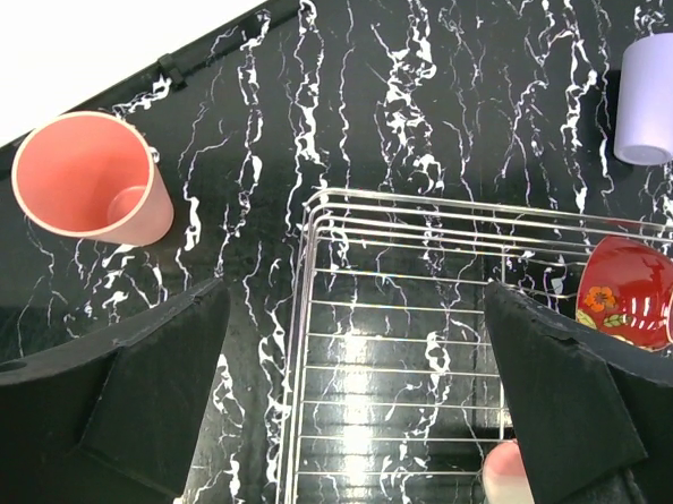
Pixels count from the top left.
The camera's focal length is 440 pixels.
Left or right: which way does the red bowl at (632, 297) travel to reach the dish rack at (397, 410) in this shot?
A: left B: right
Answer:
A
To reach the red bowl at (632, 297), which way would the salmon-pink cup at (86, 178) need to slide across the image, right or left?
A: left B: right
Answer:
B
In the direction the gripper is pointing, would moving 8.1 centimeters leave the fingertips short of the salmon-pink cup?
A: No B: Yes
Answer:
B
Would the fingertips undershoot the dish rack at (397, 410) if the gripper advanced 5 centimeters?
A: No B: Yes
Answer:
B
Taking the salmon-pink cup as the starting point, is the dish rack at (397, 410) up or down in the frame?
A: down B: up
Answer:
A
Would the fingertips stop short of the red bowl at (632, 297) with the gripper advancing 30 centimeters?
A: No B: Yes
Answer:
A
